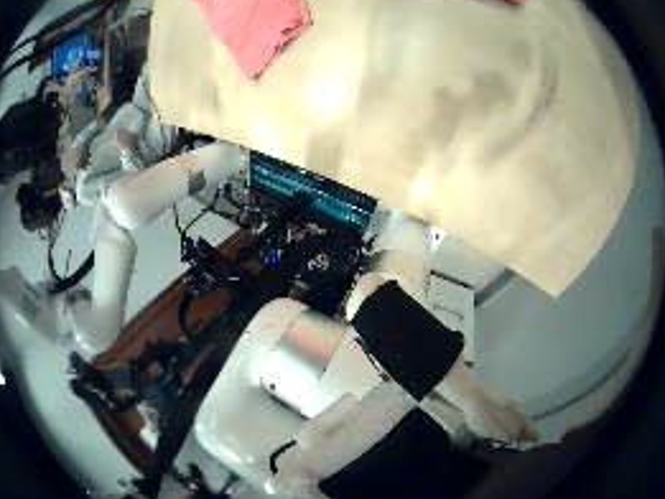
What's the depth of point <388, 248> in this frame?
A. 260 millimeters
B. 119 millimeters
A. 260 millimeters

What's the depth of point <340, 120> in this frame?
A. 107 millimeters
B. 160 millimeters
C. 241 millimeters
C. 241 millimeters

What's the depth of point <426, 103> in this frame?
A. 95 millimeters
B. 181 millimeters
B. 181 millimeters

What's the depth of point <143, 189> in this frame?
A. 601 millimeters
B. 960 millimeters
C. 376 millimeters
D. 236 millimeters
D. 236 millimeters

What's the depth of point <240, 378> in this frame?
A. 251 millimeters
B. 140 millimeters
B. 140 millimeters

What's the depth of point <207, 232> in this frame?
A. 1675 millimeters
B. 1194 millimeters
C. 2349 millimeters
A. 1675 millimeters

